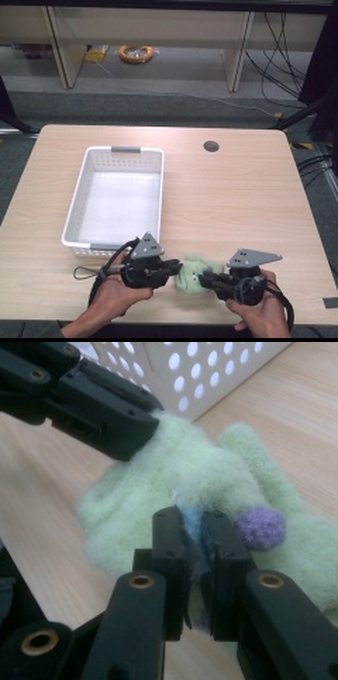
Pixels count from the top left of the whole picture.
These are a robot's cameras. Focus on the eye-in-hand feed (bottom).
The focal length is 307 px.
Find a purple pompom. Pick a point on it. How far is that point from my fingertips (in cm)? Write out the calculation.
Where the fingertips would meet: at (182, 534), depth ≈ 11.2 cm
Purple pompom: at (261, 528), depth ≈ 9.4 cm
Forward = object depth − fingertip depth = 9.4 − 11.2 = -1.8 cm
Right of the fingertips ≈ 2.3 cm
Down from the fingertips ≈ -0.3 cm
Total distance = √(forward² + right² + down²) = √((-1.8)² + 2.3² + (-0.3)²) = 2.9 cm
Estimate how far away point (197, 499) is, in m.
0.099
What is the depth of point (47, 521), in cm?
22.0
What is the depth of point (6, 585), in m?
0.283
